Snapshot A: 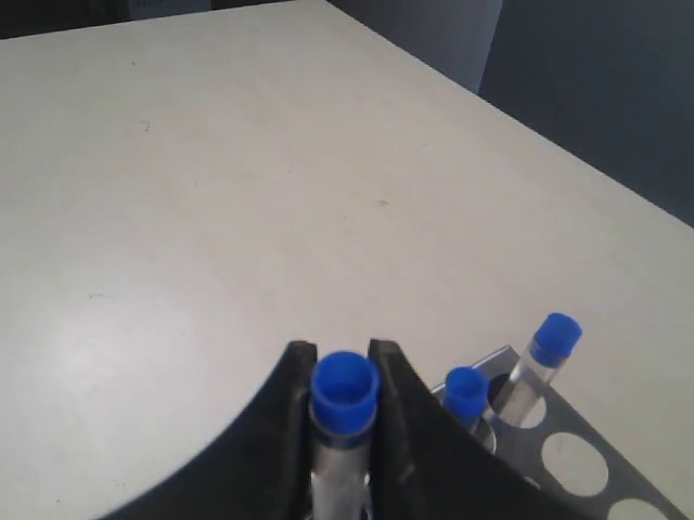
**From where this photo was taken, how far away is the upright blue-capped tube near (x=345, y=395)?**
10.5 centimeters

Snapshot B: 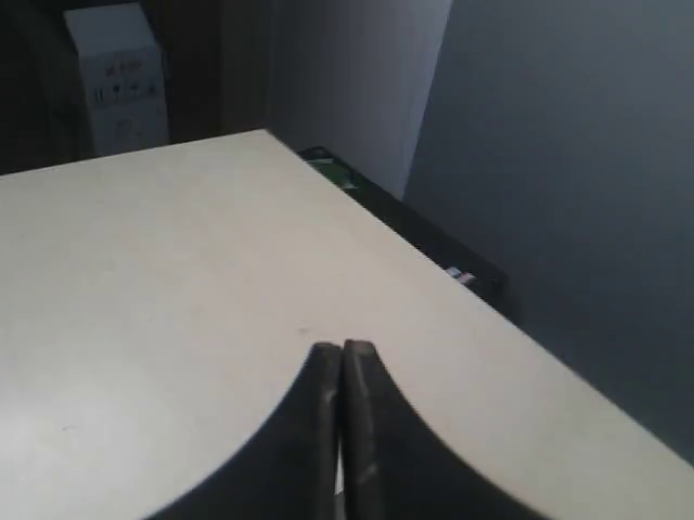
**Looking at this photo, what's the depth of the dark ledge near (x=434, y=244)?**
100.4 centimeters

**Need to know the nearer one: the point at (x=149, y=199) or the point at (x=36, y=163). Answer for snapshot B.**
the point at (x=149, y=199)

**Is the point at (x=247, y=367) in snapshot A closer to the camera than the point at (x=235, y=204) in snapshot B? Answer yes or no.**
yes

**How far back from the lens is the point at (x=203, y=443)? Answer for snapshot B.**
40.5 centimeters

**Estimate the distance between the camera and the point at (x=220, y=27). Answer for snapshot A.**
62.2 centimeters

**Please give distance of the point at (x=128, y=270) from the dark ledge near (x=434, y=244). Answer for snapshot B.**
60.1 centimeters

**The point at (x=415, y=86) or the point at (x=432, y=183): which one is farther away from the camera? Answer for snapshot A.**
the point at (x=415, y=86)

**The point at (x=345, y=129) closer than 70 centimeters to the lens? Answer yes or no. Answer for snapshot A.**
yes

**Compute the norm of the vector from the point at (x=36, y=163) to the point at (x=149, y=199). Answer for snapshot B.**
123.1 centimeters

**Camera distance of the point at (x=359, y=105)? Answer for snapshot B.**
119.7 centimeters

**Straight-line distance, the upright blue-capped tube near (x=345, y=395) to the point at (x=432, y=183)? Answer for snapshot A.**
34.2 centimeters

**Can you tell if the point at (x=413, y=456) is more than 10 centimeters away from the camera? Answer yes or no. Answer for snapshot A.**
no

